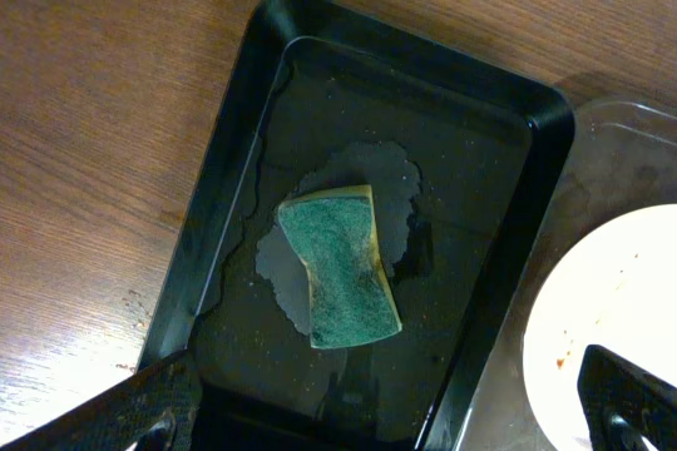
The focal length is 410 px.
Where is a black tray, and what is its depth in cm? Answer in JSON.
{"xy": [342, 82], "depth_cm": 25.9}
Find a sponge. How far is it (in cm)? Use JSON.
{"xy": [329, 226], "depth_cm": 23.6}
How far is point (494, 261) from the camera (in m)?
0.266
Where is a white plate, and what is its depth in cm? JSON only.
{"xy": [668, 288], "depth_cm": 27.3}
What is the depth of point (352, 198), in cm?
23.5
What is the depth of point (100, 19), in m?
0.257
